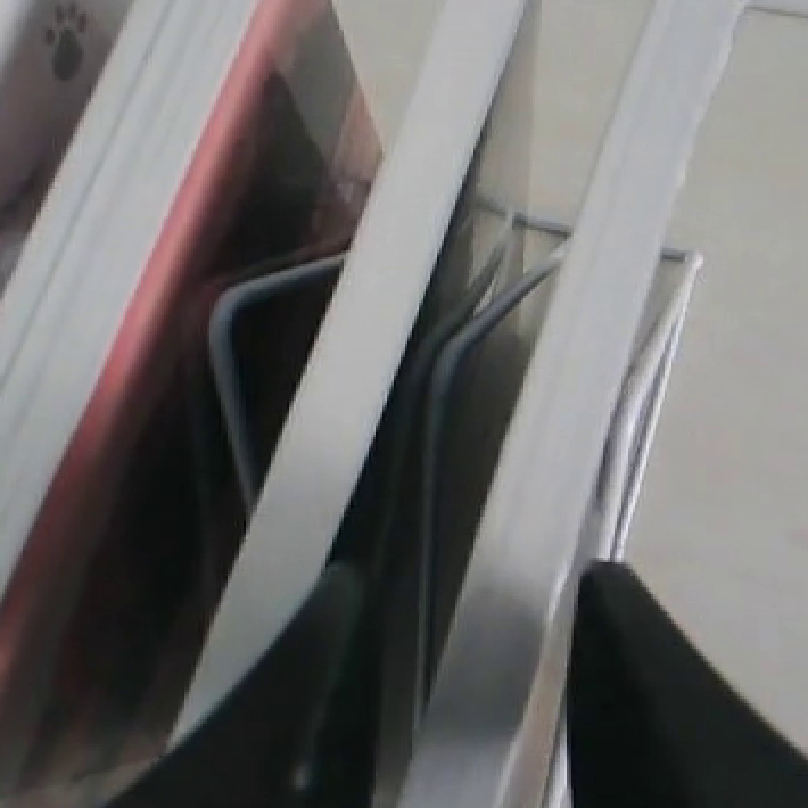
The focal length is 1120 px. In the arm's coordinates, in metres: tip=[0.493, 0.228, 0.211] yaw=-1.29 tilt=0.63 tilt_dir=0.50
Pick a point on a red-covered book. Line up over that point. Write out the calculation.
Red-covered book: at (192, 301)
Where the gripper would land: (480, 644)
Offset right in the picture: about -0.048 m
Offset up in the picture: about 0.048 m
Picture right, in the arm's axes = (cos(yaw), sin(yaw)) = (cos(-1.29), sin(-1.29)) = (0.277, -0.961)
Picture up, in the arm's axes = (-sin(yaw), cos(yaw)) = (0.961, 0.277)
Move = offset right * picture right + offset up * picture up = -0.048 * (0.277, -0.961) + 0.048 * (0.961, 0.277) = (0.033, 0.059) m
Target = tip + move = (0.493, 0.228) + (0.033, 0.059) = (0.526, 0.287) m
Distance to move = sqrt(0.033^2 + 0.059^2) = 0.068 m
Lined up before moving (within 0.02 m)? 0.068 >= 0.02, so no
